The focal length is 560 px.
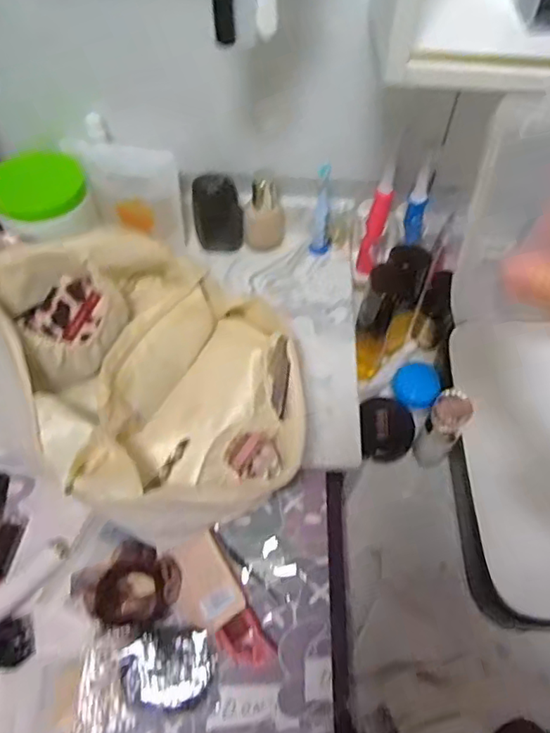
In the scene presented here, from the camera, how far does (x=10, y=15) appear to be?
1.544 feet

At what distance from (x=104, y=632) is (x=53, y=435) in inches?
6.32

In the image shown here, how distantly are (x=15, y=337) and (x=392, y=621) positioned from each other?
418mm

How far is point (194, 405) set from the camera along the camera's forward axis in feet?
1.87

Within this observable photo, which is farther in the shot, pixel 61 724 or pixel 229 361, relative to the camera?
pixel 229 361

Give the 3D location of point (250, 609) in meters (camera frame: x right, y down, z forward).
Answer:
(-0.018, 0.198, 0.497)

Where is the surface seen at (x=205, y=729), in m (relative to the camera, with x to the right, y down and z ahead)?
(-0.049, 0.268, 0.463)

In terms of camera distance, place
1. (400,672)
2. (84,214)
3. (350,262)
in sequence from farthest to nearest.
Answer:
1. (350,262)
2. (84,214)
3. (400,672)

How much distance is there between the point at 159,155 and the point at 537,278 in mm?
428

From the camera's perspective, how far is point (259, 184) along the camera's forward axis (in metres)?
0.58

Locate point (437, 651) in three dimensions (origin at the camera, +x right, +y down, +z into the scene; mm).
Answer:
(151, 256, 536)

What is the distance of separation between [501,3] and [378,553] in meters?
0.50

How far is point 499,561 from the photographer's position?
53.9 cm

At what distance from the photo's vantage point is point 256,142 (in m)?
0.56

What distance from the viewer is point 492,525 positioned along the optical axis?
0.55 m

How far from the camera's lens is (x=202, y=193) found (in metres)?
0.58

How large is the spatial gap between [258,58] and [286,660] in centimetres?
52.3

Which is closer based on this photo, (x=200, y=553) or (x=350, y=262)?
(x=200, y=553)

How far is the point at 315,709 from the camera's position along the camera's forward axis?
45.9 centimetres

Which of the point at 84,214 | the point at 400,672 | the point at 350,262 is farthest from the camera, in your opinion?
the point at 350,262

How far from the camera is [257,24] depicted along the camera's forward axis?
381mm

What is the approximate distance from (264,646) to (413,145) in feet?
1.58

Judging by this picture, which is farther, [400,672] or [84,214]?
[84,214]
